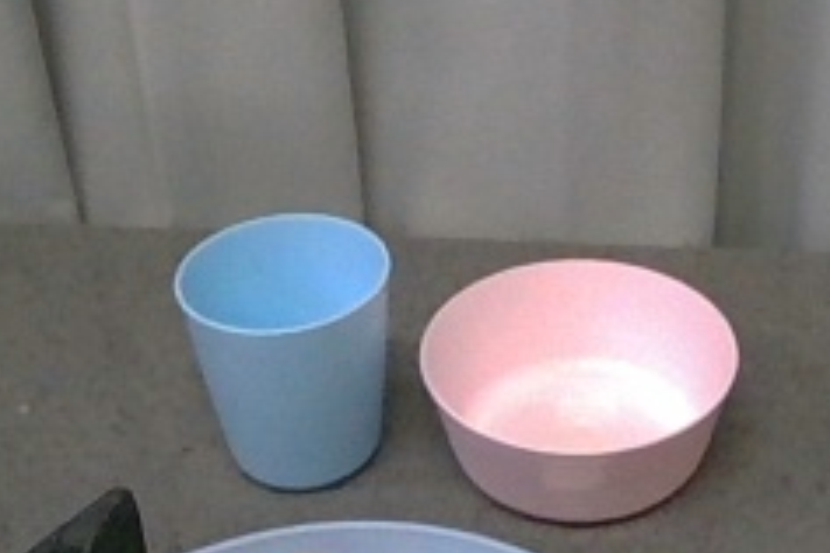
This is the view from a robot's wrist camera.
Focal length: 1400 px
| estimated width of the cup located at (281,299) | 0.066m |
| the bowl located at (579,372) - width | 0.115m |
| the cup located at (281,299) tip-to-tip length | 0.104m |
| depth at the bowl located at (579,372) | 0.582m |
